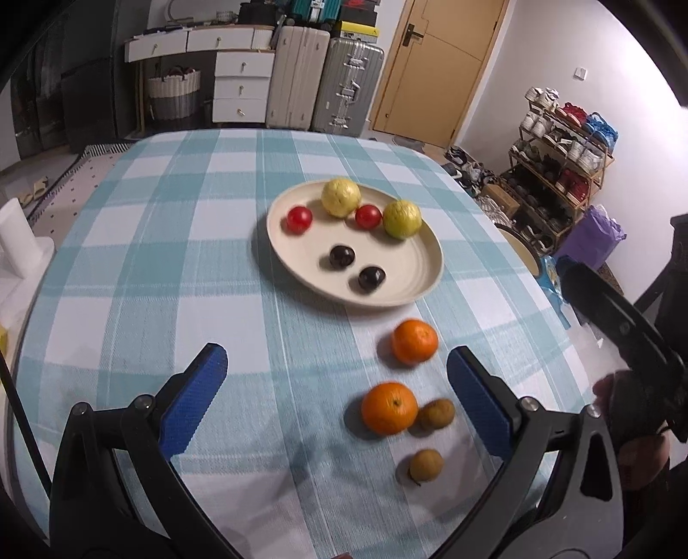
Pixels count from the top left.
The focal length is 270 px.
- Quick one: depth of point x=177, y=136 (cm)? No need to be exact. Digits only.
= 49
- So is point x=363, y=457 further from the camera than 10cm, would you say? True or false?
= True.
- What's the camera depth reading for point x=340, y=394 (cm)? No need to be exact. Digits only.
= 22
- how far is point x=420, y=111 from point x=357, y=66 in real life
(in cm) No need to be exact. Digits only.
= 148
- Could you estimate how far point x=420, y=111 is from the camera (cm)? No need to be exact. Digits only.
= 266
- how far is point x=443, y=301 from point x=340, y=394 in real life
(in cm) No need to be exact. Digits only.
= 19
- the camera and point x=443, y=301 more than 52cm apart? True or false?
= False.
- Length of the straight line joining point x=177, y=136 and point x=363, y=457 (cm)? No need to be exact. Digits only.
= 70
